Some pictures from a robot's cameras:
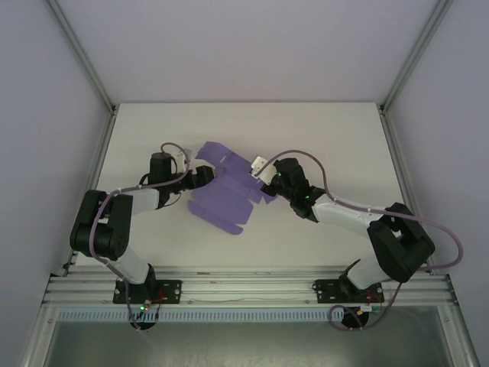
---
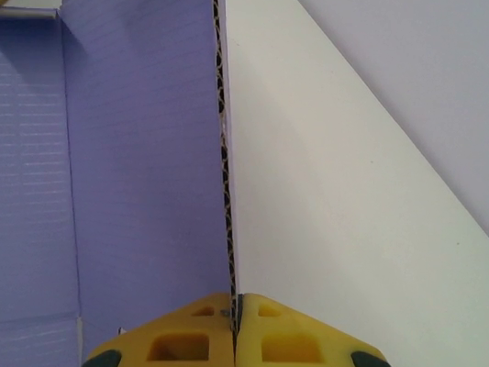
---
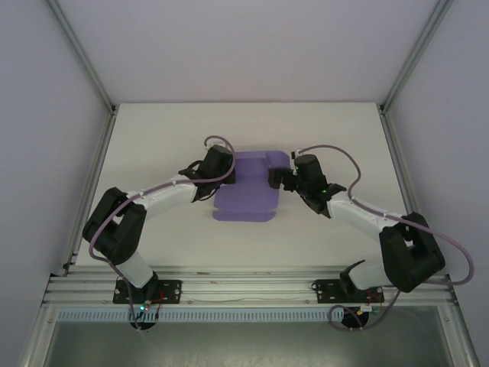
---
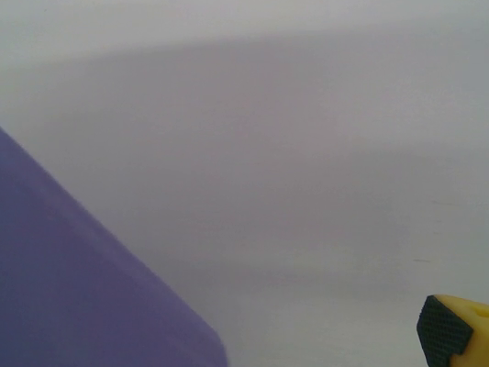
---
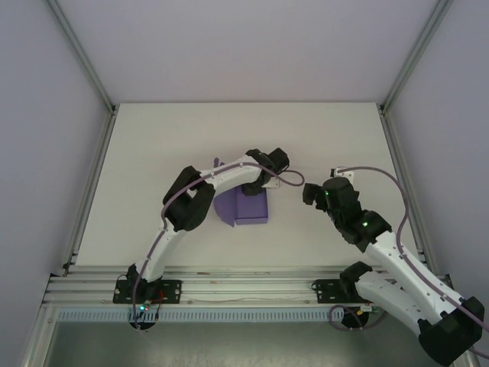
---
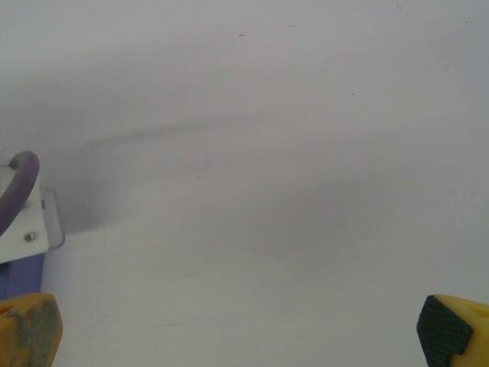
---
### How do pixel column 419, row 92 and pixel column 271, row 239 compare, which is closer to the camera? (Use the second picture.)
pixel column 271, row 239

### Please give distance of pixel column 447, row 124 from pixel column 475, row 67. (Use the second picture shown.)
The distance is about 7.2 cm.

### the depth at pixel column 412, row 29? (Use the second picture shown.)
Somewhere near 42.5 cm.

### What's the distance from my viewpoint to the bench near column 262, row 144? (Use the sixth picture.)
Somewhere near 30.3 cm.

